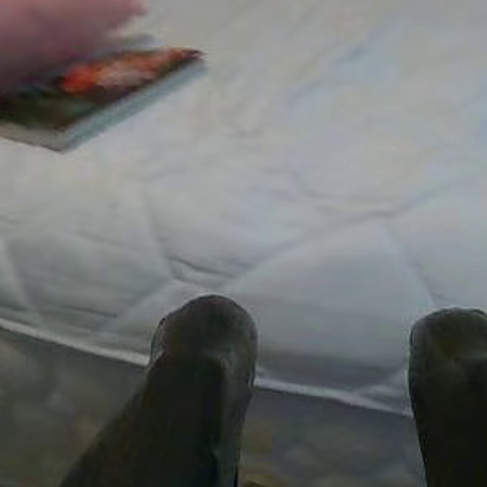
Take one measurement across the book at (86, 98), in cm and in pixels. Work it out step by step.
Physical size: about 21.9 cm
Opposite edges: (3, 135), (196, 51)
Apparent size = sqrt((196 - 3)^2 + (135 - 51)^2) = 210 px
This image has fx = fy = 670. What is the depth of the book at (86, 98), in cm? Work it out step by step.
Depth = focal length * physical size / apparent size = 670 * 21.9 / 210 = 69.9 cm
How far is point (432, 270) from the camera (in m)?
0.414
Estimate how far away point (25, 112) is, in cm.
63.4
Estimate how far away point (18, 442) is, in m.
0.634
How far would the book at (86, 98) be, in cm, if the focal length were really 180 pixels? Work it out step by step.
Depth = focal length * physical size / apparent size = 180 * 21.9 / 210 = 18.8 cm
